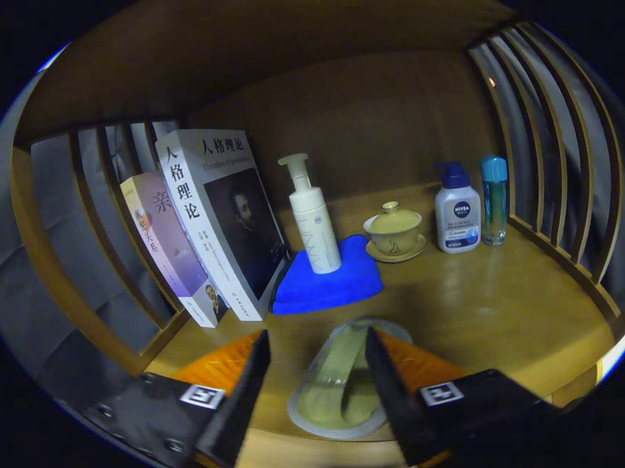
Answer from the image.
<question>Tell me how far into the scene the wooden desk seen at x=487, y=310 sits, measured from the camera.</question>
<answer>176 mm.</answer>
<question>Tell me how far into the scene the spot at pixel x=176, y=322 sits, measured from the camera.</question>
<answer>275 mm.</answer>
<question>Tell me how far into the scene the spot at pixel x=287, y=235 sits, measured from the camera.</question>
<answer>403 mm.</answer>
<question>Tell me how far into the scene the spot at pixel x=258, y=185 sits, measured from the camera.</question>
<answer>340 mm.</answer>
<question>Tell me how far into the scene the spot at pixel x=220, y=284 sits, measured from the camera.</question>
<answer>251 mm.</answer>
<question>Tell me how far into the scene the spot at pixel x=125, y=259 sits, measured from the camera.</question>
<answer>591 mm.</answer>
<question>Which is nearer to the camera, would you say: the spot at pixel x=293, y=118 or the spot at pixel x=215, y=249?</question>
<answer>The spot at pixel x=215, y=249.</answer>
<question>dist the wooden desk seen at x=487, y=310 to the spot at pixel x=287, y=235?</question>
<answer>325 mm.</answer>
